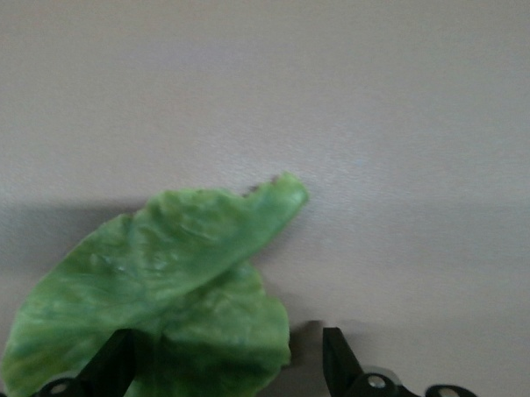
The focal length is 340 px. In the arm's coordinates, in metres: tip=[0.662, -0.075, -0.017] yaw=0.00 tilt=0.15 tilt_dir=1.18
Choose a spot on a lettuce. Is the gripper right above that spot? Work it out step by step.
Lettuce: at (164, 272)
Where the gripper would land: (228, 335)
Error right in the picture ≈ -0.025 m
Error up in the picture ≈ 0.035 m
Picture right, in the arm's axes = (cos(yaw), sin(yaw)) = (cos(0.00), sin(0.00)) = (1.000, 0.000)
Picture up, in the arm's axes = (-sin(yaw), cos(yaw)) = (0.000, 1.000)
Move = error right × picture right + error up × picture up = -0.025 × (1.000, 0.000) + 0.035 × (0.000, 1.000) = (-0.025, 0.035) m
Goal = tip + move = (0.662, -0.075) + (-0.025, 0.035) = (0.637, -0.040) m
Length of the move = √((-0.025)² + 0.035²) = 0.043 m
Lined up (within 0.02 m)? 0.043 ≥ 0.02, so no
